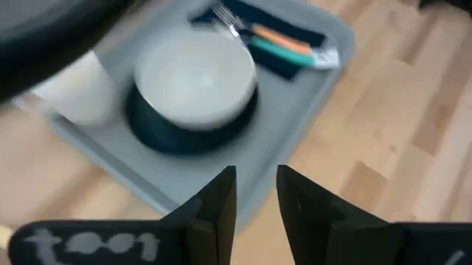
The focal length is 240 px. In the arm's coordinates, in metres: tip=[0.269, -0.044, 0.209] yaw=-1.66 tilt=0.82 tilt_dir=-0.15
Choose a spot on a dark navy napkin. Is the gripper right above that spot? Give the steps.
Dark navy napkin: pixel (249, 13)
Where the gripper would land: (236, 228)
Offset right in the image ≈ 0.026 m
Offset up in the image ≈ 0.397 m
Image right, in the arm's axes = (cos(yaw), sin(yaw)) = (cos(-1.66), sin(-1.66)) = (-0.089, -0.996)
Image up, in the arm's axes = (-sin(yaw), cos(yaw)) = (0.996, -0.089)
Move = offset right × image right + offset up × image up = 0.026 × (-0.089, -0.996) + 0.397 × (0.996, -0.089) = (0.393, -0.061) m
Goal = tip + move = (0.269, -0.044) + (0.393, -0.061) = (0.662, -0.105) m
Distance to move = √(0.393² + (-0.061)²) = 0.398 m
Lined up (within 0.02 m)? 0.398 ≥ 0.02, so no
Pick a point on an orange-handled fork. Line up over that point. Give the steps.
Orange-handled fork: pixel (296, 45)
Where the gripper would land: (236, 228)
Offset right in the image ≈ 0.105 m
Offset up in the image ≈ 0.301 m
Image right, in the arm's axes = (cos(yaw), sin(yaw)) = (cos(-1.66), sin(-1.66)) = (-0.089, -0.996)
Image up, in the arm's axes = (-sin(yaw), cos(yaw)) = (0.996, -0.089)
Move = offset right × image right + offset up × image up = 0.105 × (-0.089, -0.996) + 0.301 × (0.996, -0.089) = (0.290, -0.131) m
Goal = tip + move = (0.269, -0.044) + (0.290, -0.131) = (0.559, -0.175) m
Distance to move = √(0.290² + (-0.131)²) = 0.318 m
Lined up before the move (within 0.02 m)? 0.318 ≥ 0.02, so no
